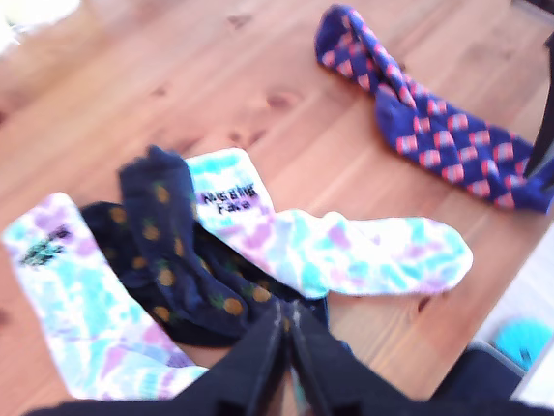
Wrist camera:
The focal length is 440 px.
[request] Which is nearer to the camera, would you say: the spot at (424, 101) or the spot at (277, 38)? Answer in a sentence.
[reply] Comparing the spot at (424, 101) and the spot at (277, 38), the smaller distance from the camera belongs to the spot at (424, 101).
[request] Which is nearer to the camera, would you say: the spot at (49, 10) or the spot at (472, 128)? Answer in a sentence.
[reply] Comparing the spot at (49, 10) and the spot at (472, 128), the smaller distance from the camera belongs to the spot at (472, 128).
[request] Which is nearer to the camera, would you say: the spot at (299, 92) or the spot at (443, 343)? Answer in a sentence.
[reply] Comparing the spot at (299, 92) and the spot at (443, 343), the smaller distance from the camera belongs to the spot at (443, 343).
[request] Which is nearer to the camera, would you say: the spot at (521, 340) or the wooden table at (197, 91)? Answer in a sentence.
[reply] Comparing the spot at (521, 340) and the wooden table at (197, 91), the smaller distance from the camera belongs to the wooden table at (197, 91).
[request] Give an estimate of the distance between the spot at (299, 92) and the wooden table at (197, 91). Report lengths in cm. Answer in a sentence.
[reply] A straight line from the spot at (299, 92) to the wooden table at (197, 91) would be 11.7 centimeters long.
